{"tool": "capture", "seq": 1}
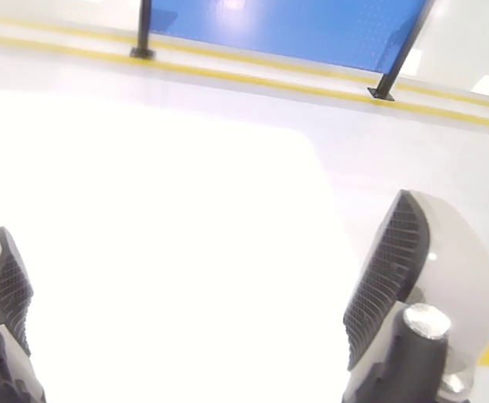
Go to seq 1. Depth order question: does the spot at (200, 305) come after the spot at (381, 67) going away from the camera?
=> no
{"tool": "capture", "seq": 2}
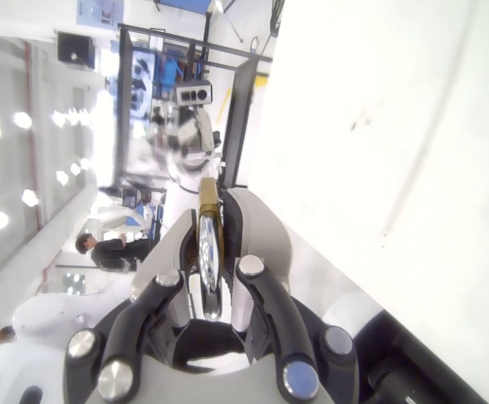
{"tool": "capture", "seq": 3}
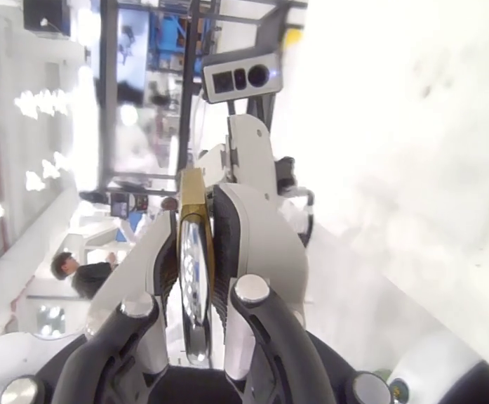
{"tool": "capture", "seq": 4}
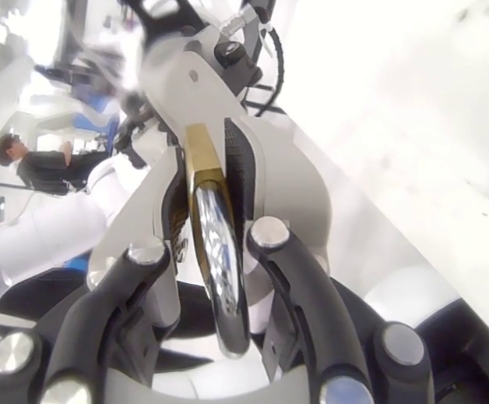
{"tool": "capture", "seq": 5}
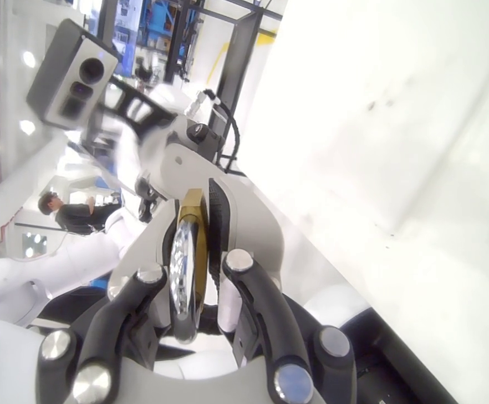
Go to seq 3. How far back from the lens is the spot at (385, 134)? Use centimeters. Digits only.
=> 41
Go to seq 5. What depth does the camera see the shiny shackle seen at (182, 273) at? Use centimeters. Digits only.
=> 8
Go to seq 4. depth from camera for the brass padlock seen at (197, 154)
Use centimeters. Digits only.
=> 12
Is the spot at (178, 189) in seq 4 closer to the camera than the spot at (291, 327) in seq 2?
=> no
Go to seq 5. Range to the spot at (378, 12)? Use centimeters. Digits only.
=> 36
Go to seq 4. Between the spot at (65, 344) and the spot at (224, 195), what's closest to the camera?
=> spot at (65, 344)
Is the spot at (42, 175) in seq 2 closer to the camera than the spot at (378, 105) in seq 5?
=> no
